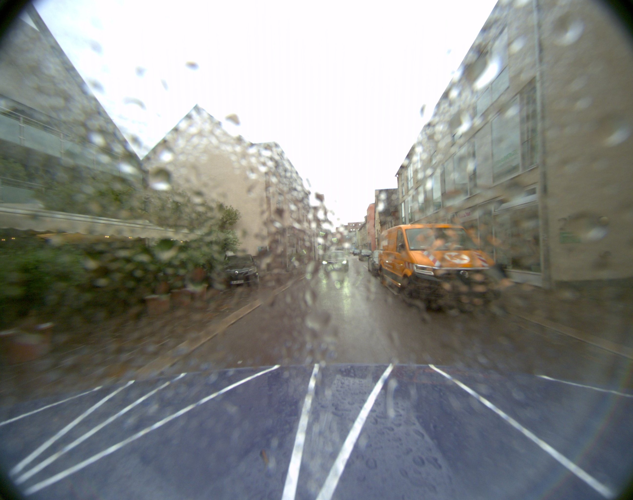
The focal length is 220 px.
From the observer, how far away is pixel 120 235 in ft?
16.1

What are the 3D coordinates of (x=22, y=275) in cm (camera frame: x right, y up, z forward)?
(-418, -32, 314)

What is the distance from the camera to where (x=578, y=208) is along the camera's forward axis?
19.8 feet

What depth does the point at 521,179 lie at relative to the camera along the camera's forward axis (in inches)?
282

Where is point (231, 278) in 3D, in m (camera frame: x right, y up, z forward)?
(-3.57, -1.06, 9.23)

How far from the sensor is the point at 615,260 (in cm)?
593

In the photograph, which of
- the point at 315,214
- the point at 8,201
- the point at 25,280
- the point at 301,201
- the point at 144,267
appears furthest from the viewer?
the point at 315,214

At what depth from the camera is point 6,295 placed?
2.92m

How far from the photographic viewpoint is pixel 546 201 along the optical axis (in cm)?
623

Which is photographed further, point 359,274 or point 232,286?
point 359,274

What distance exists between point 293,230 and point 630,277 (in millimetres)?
16512

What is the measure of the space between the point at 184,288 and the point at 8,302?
5257mm

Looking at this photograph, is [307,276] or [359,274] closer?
[307,276]

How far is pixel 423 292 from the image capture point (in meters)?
5.20

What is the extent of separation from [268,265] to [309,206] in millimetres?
13918

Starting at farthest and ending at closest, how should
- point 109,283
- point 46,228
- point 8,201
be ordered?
point 8,201, point 109,283, point 46,228

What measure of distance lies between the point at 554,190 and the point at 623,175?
5.33ft

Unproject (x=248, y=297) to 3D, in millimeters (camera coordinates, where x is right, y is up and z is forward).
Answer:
(-2408, -1572, 7784)

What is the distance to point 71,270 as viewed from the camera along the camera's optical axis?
3.63m

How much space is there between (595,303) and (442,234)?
14.2ft

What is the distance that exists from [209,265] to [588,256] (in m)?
10.8

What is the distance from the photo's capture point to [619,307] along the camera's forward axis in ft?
19.4

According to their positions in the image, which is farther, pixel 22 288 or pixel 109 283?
pixel 109 283
